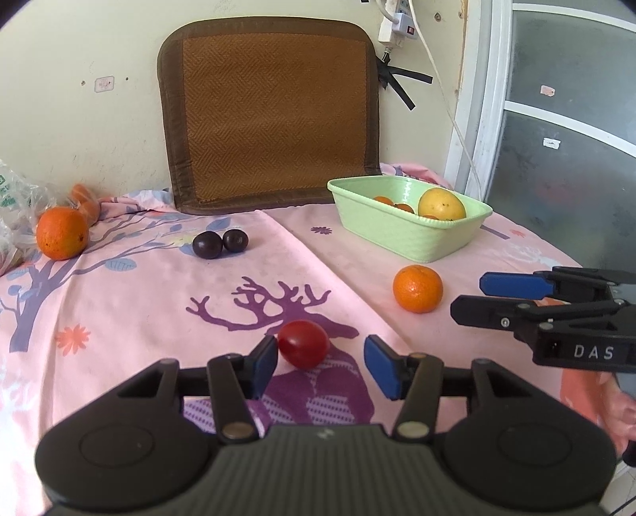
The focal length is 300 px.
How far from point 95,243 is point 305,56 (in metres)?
0.43

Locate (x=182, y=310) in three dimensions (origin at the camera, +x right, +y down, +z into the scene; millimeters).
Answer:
(-107, 28, 202)

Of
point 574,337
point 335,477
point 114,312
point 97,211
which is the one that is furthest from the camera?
point 97,211

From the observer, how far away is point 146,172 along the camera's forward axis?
398 mm

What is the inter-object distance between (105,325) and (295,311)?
14.8 cm

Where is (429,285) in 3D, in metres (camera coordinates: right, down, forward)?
(0.079, 0.010, 0.215)

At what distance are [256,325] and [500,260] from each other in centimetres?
30.2

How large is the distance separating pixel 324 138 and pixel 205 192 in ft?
0.74

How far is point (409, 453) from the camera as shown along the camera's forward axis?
0.05 meters

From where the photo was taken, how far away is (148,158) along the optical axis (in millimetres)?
388

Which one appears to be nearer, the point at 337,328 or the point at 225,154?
the point at 337,328

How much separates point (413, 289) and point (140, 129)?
1.478ft

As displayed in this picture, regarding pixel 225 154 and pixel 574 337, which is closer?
pixel 574 337

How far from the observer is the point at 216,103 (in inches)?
15.18

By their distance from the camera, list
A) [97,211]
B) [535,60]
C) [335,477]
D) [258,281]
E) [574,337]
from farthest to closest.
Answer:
[535,60] → [97,211] → [258,281] → [574,337] → [335,477]

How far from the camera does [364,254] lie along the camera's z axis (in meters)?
0.30

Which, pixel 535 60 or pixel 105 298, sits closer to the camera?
pixel 105 298

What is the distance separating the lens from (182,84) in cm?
34.4

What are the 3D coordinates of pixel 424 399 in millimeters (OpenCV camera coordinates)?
(27, 34, 72)

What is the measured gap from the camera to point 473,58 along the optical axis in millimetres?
516

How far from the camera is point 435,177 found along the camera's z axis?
0.62 metres

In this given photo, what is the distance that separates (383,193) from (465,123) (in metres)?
0.41

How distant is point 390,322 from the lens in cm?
21.5
